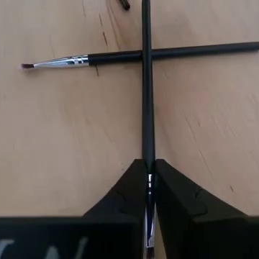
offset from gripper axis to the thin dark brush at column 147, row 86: Left: 1 mm / up: 38 mm
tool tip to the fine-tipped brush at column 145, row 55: 57 mm
